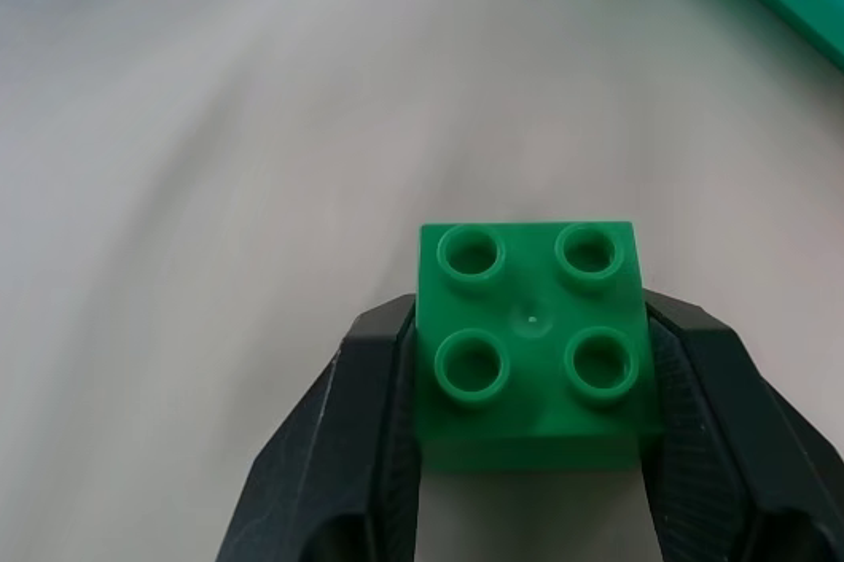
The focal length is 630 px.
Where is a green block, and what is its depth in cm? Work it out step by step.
Position in the image: (535, 365)
Edges: (418, 348), (649, 345)
Apparent size = √((649 - 418)² + (348 - 345)²) = 231 px
Physical size ≈ 2.9 cm
Depth = focal length × physical size / apparent size = 630 × 2.9 / 231 = 7.9 cm
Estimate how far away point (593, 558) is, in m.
0.09
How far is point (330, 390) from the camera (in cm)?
6.7
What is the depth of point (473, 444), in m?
0.08
